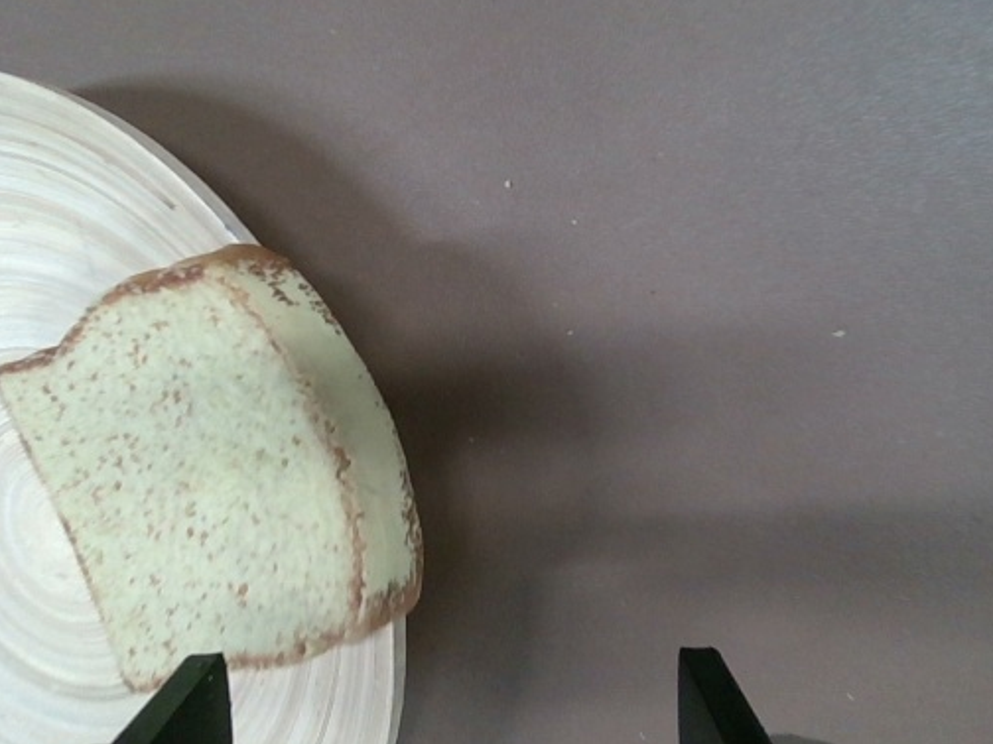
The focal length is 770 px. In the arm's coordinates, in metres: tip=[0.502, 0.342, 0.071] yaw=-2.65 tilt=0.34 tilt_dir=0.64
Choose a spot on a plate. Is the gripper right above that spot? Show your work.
Plate: pixel (16, 199)
Where the gripper would land: (541, 552)
Offset right in the picture ≈ -0.154 m
Offset up in the picture ≈ 0.106 m
Picture right, in the arm's axes = (cos(yaw), sin(yaw)) = (cos(-2.65), sin(-2.65)) = (-0.882, -0.472)
Picture up, in the arm's axes = (-sin(yaw), cos(yaw)) = (0.472, -0.882)
Move = offset right × picture right + offset up × picture up = -0.154 × (-0.882, -0.472) + 0.106 × (0.472, -0.882) = (0.186, -0.021) m
Goal = tip + move = (0.502, 0.342) + (0.186, -0.021) = (0.688, 0.321) m
Distance to move = √(0.186² + (-0.021)²) = 0.187 m
Lined up (within 0.02 m)? 0.187 ≥ 0.02, so no
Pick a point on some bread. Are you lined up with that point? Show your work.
Bread: pixel (205, 426)
Where the gripper would land: (541, 552)
Offset right in the picture ≈ -0.065 m
Offset up in the picture ≈ 0.048 m
Picture right, in the arm's axes = (cos(yaw), sin(yaw)) = (cos(-2.65), sin(-2.65)) = (-0.882, -0.472)
Picture up, in the arm's axes = (-sin(yaw), cos(yaw)) = (0.472, -0.882)
Move = offset right × picture right + offset up × picture up = -0.065 × (-0.882, -0.472) + 0.048 × (0.472, -0.882) = (0.080, -0.012) m
Goal = tip + move = (0.502, 0.342) + (0.080, -0.012) = (0.582, 0.330) m
Distance to move = √(0.080² + (-0.012)²) = 0.081 m
Lined up (within 0.02 m)? 0.081 ≥ 0.02, so no
